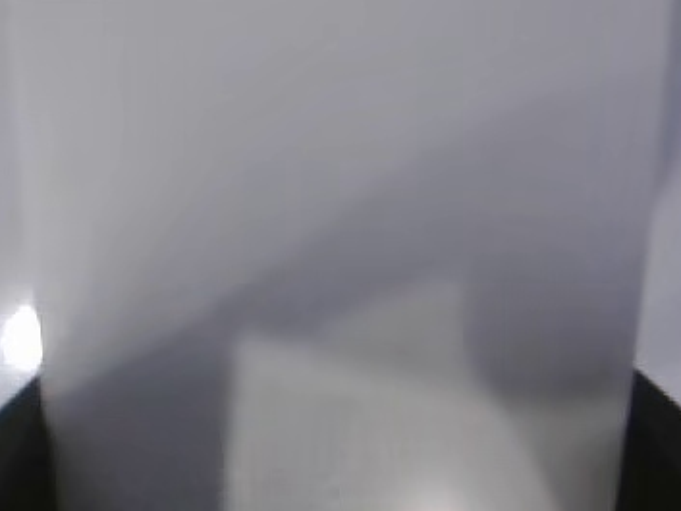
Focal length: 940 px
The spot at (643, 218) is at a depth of 19 centimetres.
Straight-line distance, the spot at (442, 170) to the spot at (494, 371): 2 centimetres.
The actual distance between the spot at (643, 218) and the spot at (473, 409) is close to 11 centimetres.
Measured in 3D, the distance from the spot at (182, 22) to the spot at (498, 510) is 6 centimetres.
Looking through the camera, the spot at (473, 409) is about 10 centimetres away.
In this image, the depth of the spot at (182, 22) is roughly 8 centimetres.
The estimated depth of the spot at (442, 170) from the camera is 9 centimetres.
